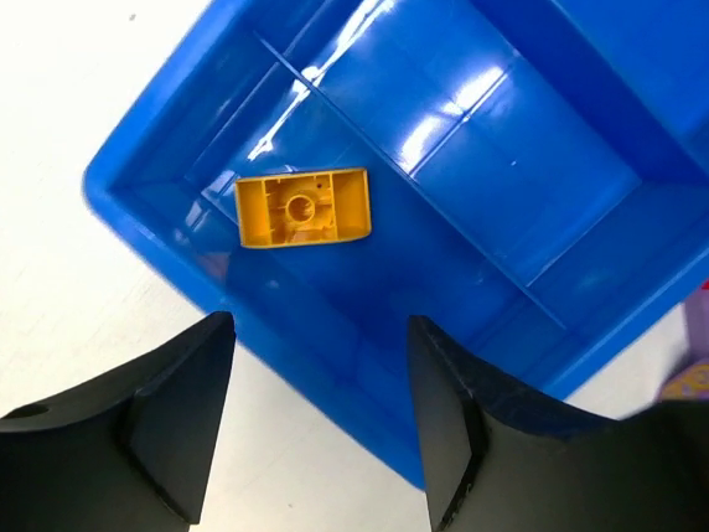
Check the photo: how much farther is the point at (246, 526) than the point at (306, 53)? Report lengths in centimeters.

7.7

Can you see whether the yellow-orange brick near (303, 208) or the point at (15, 263) is farther from the camera?

point at (15, 263)

Quick one: depth of the point at (133, 408)? Report lengths in centimeters.

7.8

Along the viewing direction, how far away is the point at (534, 15)? Report lengths in centimeters.

20.1

How far is the point at (702, 65) from me, looking through this camera? Report lengths in centimeters.

24.0

